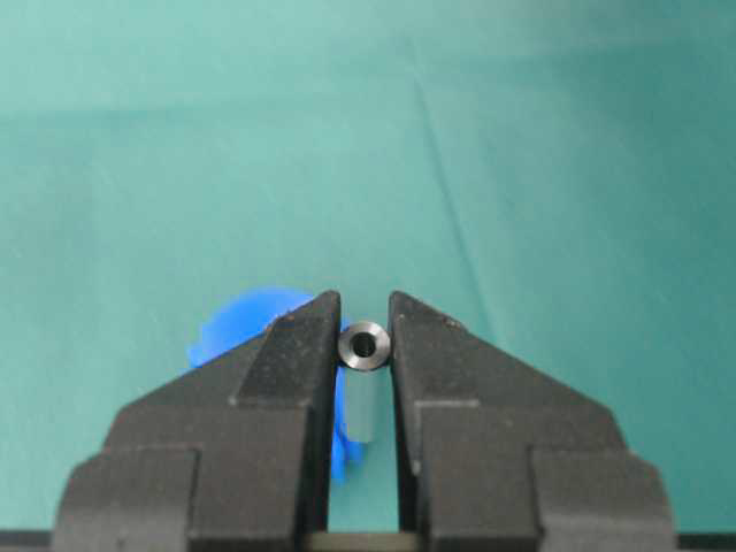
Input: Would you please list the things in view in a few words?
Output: Gripper fingers, round metal piece, blue object, green surface
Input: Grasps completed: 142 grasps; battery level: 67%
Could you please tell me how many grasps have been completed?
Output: 142 grasps have been completed.
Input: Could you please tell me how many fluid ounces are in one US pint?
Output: There are 16 US fluid ounces in one US pint.
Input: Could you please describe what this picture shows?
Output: Two dark gripper fingers hold a round, silvery metal piece with a hole in its end above a green surface, with a bright blue object partly hidden behind them.
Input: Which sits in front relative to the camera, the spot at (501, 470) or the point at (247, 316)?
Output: The spot at (501, 470)
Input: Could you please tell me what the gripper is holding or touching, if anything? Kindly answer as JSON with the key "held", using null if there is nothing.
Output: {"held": "round silvery metal piece with a hole in its end"}
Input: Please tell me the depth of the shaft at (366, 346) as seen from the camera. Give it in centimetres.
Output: 13.9cm
